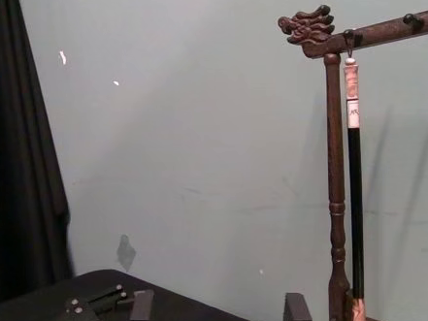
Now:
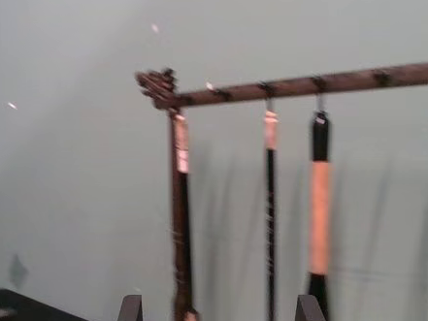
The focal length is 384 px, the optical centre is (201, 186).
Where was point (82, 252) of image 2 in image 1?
[193, 232]
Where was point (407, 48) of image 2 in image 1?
out of view
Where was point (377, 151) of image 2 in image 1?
out of view
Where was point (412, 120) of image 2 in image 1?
out of view
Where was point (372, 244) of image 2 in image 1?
out of view
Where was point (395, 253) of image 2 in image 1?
out of view
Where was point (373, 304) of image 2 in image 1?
out of view
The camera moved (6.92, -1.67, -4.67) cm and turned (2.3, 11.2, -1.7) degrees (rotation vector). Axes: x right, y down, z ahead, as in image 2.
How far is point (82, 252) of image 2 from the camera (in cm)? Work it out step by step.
Same point in image 1: (193, 232)
Lens distortion: small
With the camera's turn undone = (193, 232) rotated by (-2.3, -11.2, 1.7) degrees = (115, 248)
Parallax in x = 115 − 82 = 33 px
Pixels from centre = 115 − 201 = -86 px
Depth = (focal length × move right − pixels from centre × move ahead) / parallax = (384 × 6.92 − (-86) × (-4.67)) / 33 = (2657.28 − 401.62) / 33 = 2255.66 / 33 = 68.4 cm
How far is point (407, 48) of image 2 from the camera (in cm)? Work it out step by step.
Same point in image 1: out of view, so can't triangulate
Estimated depth ≈ 34.1 cm
